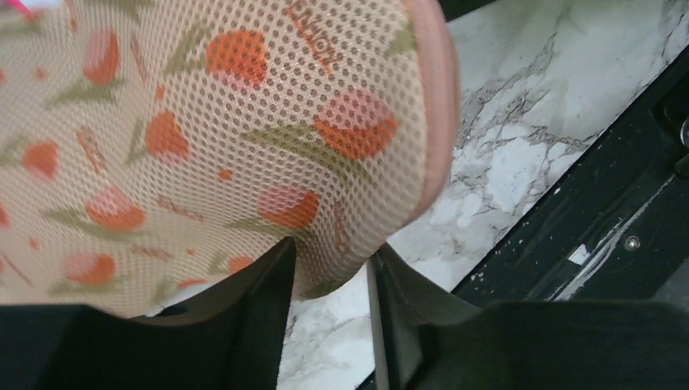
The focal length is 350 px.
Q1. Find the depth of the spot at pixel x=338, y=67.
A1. Its depth is about 10.9 centimeters.

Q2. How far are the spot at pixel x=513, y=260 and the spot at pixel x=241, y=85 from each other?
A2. Close to 23.6 centimeters.

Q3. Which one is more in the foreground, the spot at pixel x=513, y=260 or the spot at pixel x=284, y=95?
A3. The spot at pixel x=284, y=95.

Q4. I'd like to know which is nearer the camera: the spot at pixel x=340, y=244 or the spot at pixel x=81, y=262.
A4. The spot at pixel x=340, y=244, it seems.

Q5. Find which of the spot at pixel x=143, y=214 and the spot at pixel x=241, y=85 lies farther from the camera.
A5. The farther one is the spot at pixel x=143, y=214.

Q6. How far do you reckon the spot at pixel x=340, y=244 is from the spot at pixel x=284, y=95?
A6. Around 5.3 centimeters, point to point.

